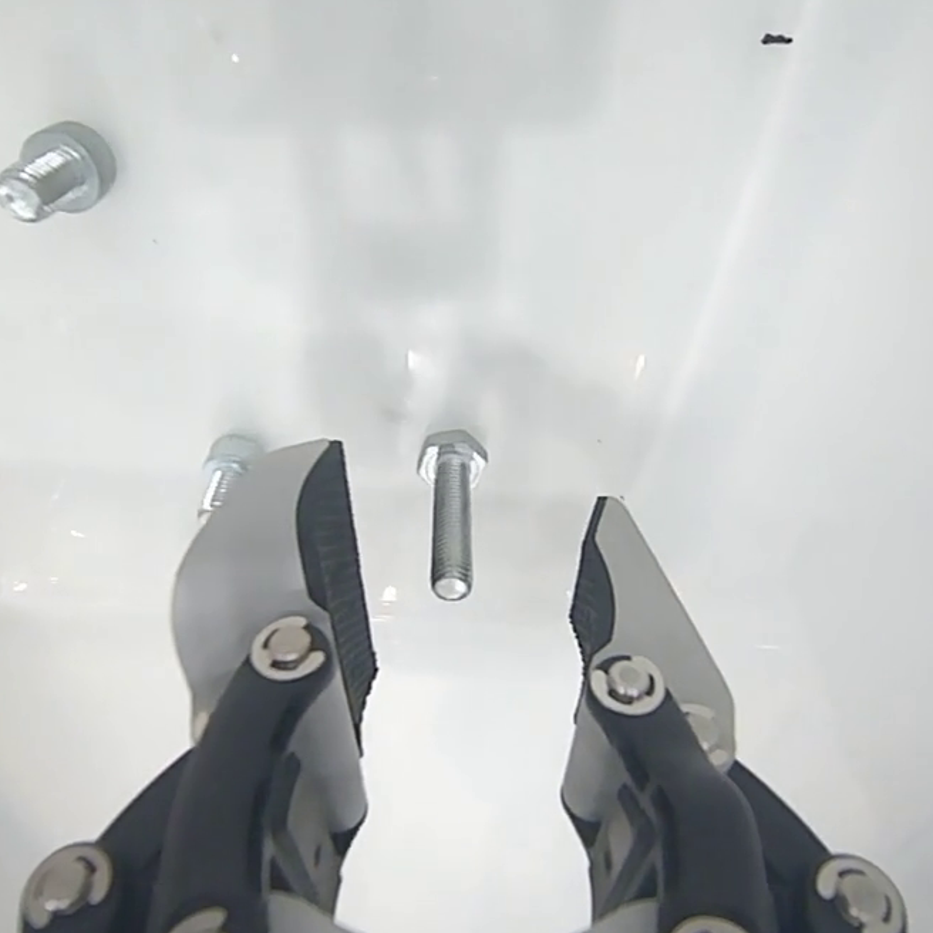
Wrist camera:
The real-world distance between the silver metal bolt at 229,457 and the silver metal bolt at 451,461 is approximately 48 mm.
